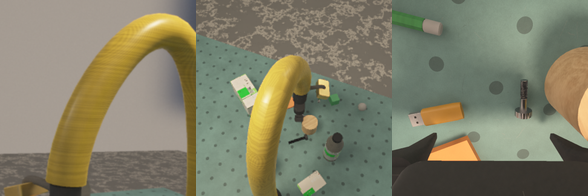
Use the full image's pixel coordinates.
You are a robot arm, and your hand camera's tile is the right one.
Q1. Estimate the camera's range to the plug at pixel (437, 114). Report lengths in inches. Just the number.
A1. 5.4

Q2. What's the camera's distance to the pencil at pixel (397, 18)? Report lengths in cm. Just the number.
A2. 11.0

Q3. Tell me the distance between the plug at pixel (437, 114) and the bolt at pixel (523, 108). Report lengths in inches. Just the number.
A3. 2.8

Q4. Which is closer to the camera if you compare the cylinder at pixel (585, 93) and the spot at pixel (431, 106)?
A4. cylinder at pixel (585, 93)

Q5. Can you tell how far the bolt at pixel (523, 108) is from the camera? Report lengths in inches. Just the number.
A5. 5.4

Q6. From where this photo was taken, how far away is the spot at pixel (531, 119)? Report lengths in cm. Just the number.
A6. 15.1

